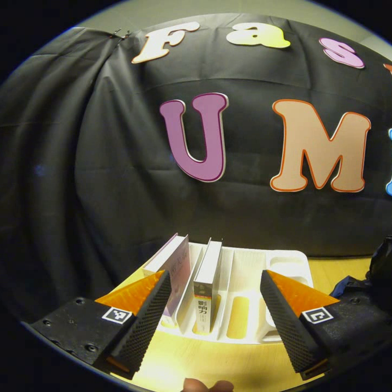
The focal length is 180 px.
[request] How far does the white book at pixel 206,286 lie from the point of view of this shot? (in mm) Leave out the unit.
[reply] 230
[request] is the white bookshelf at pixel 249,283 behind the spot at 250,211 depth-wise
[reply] no
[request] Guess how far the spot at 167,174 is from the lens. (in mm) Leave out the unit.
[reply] 592
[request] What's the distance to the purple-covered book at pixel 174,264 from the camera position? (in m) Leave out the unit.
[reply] 0.323
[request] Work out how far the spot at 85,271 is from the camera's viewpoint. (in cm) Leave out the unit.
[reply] 60.9
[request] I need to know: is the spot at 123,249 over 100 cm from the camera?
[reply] no
